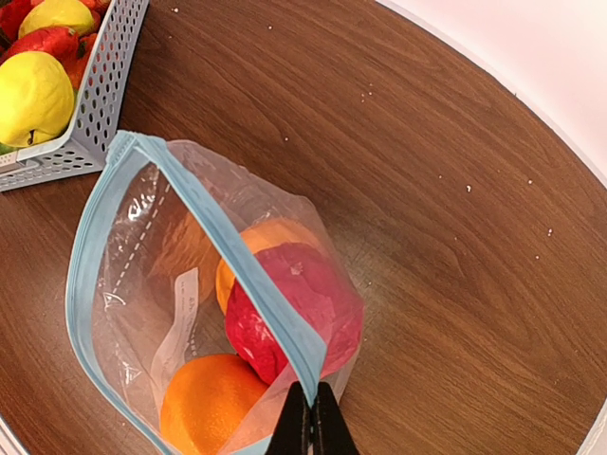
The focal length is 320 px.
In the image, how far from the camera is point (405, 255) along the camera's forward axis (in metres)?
0.270

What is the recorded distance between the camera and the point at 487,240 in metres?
0.276

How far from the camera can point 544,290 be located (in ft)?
0.875

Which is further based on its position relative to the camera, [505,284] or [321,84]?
[321,84]

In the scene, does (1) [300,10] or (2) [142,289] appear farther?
(1) [300,10]

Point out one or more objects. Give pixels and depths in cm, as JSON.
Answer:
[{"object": "zip-top bag", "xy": [143, 285], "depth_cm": 26.4}]

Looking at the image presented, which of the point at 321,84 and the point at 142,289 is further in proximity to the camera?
the point at 321,84

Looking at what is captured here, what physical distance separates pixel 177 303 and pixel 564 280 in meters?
0.396

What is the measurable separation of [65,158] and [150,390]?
0.733ft

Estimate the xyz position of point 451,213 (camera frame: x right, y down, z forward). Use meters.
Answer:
(0.134, -0.011, 0.281)

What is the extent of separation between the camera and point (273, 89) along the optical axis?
30.3 centimetres

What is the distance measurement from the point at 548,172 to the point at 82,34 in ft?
1.712

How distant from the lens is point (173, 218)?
266mm

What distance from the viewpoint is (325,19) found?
1.087 ft

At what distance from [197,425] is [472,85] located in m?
0.402

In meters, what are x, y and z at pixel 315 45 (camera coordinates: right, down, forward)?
(0.008, -0.199, 0.320)

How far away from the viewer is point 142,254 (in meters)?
0.264

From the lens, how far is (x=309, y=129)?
0.966ft
